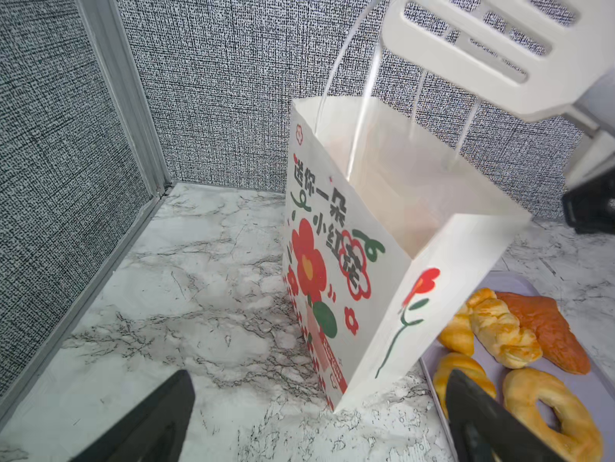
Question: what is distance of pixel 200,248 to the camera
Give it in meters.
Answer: 0.478 m, roughly.

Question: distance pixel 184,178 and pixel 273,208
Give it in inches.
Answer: I get 9.8 in.

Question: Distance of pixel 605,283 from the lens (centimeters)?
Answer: The depth is 49.2 cm.

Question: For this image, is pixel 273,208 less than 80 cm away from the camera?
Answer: Yes

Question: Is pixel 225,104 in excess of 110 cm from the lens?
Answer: No

